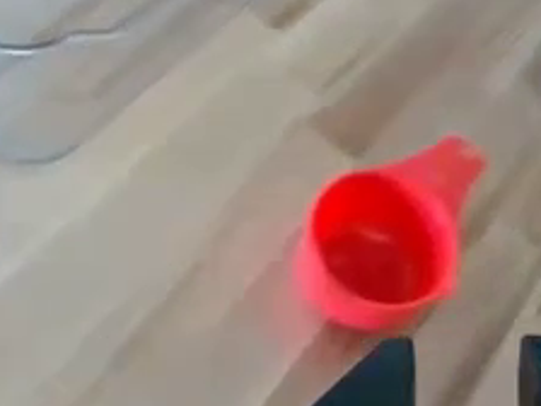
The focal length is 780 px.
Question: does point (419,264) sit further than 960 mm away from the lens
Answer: No.

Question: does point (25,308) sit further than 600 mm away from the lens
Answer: No.

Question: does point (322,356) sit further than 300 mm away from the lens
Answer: Yes.

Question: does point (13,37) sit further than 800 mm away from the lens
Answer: No.

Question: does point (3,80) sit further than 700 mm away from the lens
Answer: No.

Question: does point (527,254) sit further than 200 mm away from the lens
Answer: Yes.

